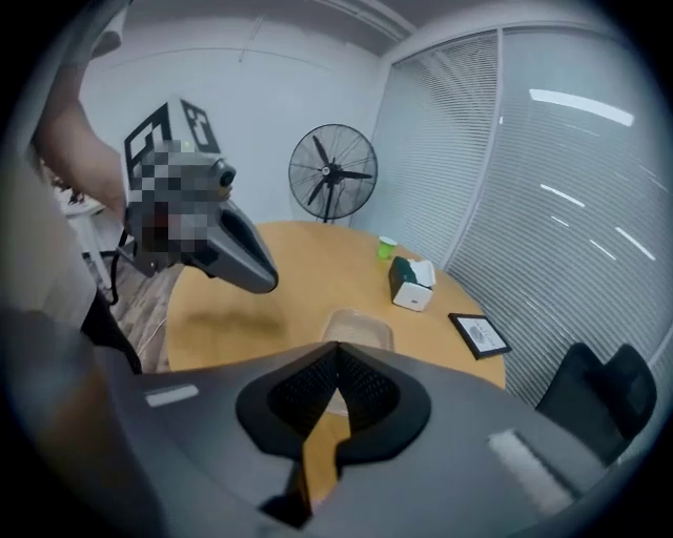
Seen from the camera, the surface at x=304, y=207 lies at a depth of 1347 mm.
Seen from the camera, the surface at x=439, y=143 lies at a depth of 721 mm.
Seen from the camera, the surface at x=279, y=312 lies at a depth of 286 mm.
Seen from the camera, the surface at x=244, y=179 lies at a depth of 1262 mm.
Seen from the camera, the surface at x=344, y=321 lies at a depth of 302 mm.
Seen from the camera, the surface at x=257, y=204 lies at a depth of 1433 mm.
